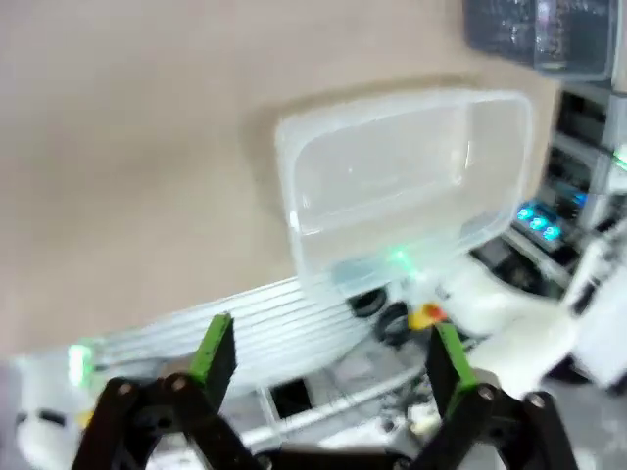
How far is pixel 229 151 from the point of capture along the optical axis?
0.362 meters

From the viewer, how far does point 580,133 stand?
1239mm

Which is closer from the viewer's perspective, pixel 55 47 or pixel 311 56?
pixel 55 47

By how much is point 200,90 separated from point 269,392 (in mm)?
790

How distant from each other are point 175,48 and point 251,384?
0.775 meters

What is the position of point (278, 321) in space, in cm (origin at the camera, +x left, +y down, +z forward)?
(7.5, 17.5, 74.6)

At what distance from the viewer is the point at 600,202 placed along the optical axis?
3.816ft

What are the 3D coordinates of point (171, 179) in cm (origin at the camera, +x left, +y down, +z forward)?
(15.0, -6.4, 35.2)

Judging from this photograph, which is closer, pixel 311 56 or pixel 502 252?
pixel 311 56

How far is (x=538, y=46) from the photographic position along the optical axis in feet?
0.928

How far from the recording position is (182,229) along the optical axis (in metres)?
0.388

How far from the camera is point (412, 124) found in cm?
43.3

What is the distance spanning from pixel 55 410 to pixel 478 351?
0.709 meters

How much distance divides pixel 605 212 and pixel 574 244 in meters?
0.604

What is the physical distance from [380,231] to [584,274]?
56.78 inches

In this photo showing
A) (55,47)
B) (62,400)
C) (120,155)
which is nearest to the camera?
(55,47)

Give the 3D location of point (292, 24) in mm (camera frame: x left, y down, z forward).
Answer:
(21, -217, 312)

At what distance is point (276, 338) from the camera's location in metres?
0.770

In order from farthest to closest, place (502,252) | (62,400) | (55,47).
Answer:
1. (502,252)
2. (62,400)
3. (55,47)

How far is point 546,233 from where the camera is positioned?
6.251 ft

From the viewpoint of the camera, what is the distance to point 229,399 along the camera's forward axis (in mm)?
848

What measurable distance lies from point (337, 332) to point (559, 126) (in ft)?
4.728

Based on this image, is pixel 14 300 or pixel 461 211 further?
pixel 461 211
